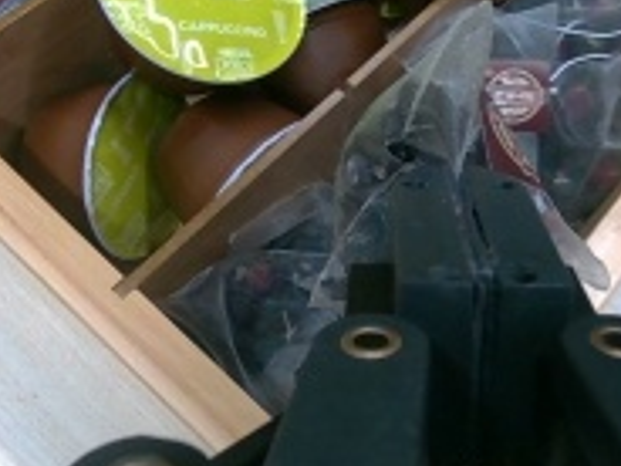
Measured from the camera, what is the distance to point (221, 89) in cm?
19.0

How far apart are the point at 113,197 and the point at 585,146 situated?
125 millimetres

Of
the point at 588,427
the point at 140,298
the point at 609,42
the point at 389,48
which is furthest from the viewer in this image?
the point at 609,42

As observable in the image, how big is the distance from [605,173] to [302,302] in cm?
8.9

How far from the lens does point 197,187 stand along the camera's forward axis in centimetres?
19.3

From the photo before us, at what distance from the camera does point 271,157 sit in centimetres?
17.2

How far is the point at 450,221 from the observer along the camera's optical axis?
0.094 metres

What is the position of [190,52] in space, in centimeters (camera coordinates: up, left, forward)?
(4.3, 2.8, 17.4)

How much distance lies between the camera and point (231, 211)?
174mm

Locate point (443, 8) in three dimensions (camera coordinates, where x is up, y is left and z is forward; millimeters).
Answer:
(61, -36, 192)

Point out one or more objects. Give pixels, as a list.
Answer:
- clear tea bag (433, 109)

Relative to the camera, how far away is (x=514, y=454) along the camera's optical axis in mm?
82

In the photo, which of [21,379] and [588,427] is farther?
[21,379]

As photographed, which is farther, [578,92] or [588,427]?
[578,92]

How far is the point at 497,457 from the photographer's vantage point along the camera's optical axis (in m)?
0.082

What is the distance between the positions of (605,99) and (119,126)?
128 mm

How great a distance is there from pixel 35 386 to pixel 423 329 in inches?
6.88

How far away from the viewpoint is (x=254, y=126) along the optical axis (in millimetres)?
193
